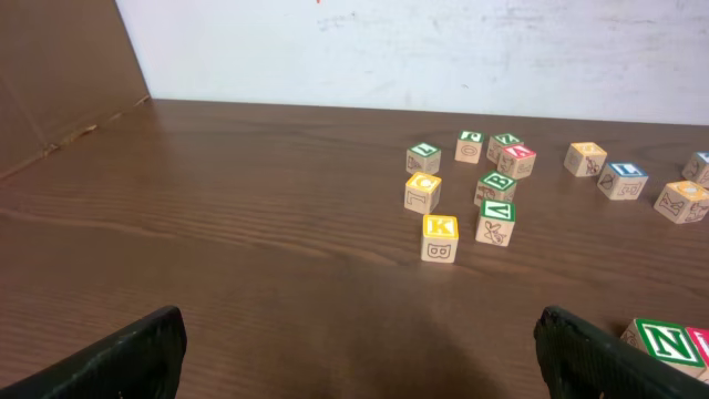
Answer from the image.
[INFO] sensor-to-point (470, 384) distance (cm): 23.7
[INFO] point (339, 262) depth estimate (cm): 33.0
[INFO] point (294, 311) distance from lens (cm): 28.7
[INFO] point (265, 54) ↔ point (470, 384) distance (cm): 56.6
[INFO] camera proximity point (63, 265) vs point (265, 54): point (63, 265)
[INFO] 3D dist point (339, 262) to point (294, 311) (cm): 6.4
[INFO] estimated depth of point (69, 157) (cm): 50.4
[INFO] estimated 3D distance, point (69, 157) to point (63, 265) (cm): 24.6
